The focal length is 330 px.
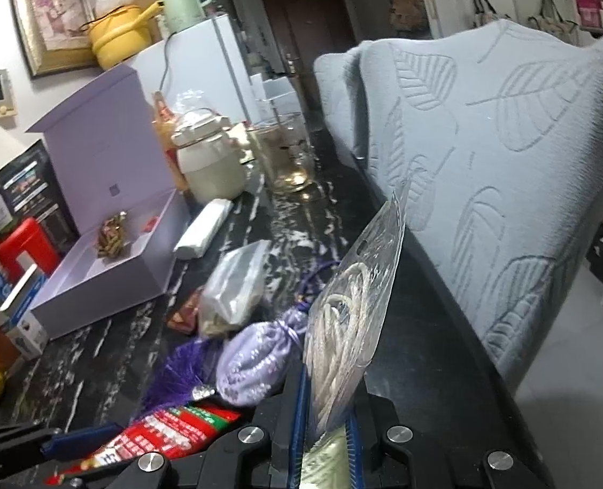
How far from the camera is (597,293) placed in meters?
0.910

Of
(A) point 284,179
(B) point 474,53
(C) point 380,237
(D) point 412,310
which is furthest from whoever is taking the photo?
(A) point 284,179

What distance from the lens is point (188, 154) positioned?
0.484 meters

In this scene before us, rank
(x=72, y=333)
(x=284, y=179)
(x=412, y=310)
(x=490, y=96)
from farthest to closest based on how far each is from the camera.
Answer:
1. (x=284, y=179)
2. (x=72, y=333)
3. (x=490, y=96)
4. (x=412, y=310)

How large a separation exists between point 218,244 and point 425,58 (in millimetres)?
369

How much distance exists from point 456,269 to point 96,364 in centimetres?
39.3

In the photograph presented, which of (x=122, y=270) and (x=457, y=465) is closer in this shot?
(x=457, y=465)

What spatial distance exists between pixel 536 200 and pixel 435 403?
0.154m

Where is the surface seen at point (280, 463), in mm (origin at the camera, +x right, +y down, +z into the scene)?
(-6, 54, 68)

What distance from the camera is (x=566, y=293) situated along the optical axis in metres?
0.179

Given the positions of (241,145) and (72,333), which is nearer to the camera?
(72,333)

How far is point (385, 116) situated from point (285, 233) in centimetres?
23.7

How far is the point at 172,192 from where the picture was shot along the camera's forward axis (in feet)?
1.651

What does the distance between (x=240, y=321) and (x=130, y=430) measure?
0.378ft

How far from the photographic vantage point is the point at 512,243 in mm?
216

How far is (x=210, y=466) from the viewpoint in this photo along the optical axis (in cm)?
6.3

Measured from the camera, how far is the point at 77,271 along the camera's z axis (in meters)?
0.482

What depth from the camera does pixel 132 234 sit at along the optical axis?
535 millimetres

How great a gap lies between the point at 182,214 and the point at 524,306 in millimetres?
476

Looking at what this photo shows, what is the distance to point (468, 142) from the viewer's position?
28.9cm

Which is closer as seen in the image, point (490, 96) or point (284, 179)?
point (490, 96)

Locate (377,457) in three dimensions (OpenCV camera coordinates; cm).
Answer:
(1.9, 5.3, 6.9)

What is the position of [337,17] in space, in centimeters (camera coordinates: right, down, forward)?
(36.0, -268.7, 318.0)
